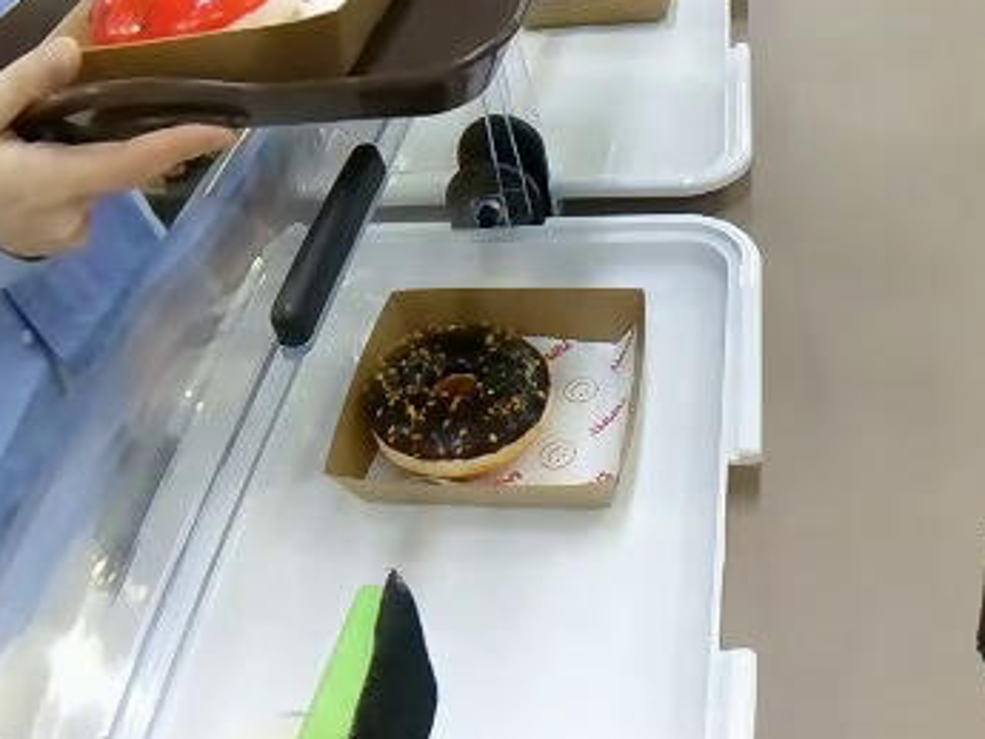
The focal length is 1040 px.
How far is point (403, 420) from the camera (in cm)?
49.0
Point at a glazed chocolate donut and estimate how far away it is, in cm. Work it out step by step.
Pixel: (455, 400)
Edge pixels: (364, 402), (546, 402)
Size in the image = 546 - 364 = 182 px
Real size: about 9.1 cm
Distance = focal length * real size / size in the image = 1040 * 9.1 / 182 = 52.0 cm
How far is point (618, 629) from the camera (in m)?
0.425
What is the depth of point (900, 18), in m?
0.816
